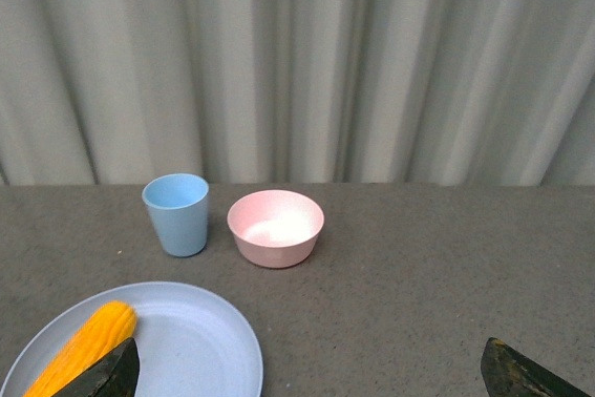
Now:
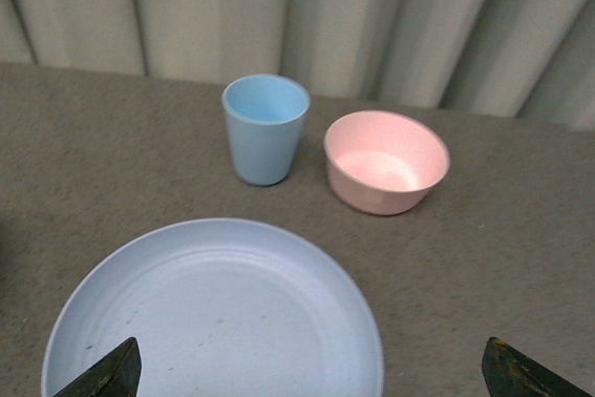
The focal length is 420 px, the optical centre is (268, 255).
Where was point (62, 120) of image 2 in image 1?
[26, 225]
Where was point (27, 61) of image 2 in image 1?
[0, 184]
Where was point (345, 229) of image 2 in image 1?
[250, 282]
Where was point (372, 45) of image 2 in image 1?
[270, 142]
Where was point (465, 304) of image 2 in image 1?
[344, 327]
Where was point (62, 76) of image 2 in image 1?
[27, 191]
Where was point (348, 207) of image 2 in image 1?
[254, 265]
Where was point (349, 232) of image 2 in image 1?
[254, 284]
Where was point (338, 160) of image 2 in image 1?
[245, 230]
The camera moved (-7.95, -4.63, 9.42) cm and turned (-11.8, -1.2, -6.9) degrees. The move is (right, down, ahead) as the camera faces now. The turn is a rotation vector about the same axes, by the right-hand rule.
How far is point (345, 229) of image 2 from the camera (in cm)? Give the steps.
Match in image 1: (250, 282)
Lens distortion: small
Without the rotation = (250, 282) rotated by (11.8, 1.2, 6.9) degrees = (261, 193)
Shift in x = 261 - 345 = -84 px
Pixels from centre = 261 - 268 = -7 px
Depth = (focal length * move right - pixels from centre * move ahead) / shift = (420 * (-7.95) - (-7) * 9.42) / (-84) = (-3339 - (-65.94)) / (-84) = -3273.06 / (-84) = 39.0 cm
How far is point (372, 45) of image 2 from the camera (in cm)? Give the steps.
Match in image 1: (270, 142)
Lens distortion: small
Without the rotation = (270, 142) rotated by (11.8, 1.2, 6.9) degrees = (300, 44)
Shift in x = 300 - 372 = -72 px
Pixels from centre = 300 - 268 = 32 px
Depth = (focal length * move right - pixels from centre * move ahead) / shift = (420 * (-7.95) - 32 * 9.42) / (-72) = (-3339 - 301.44) / (-72) = -3640.44 / (-72) = 50.6 cm
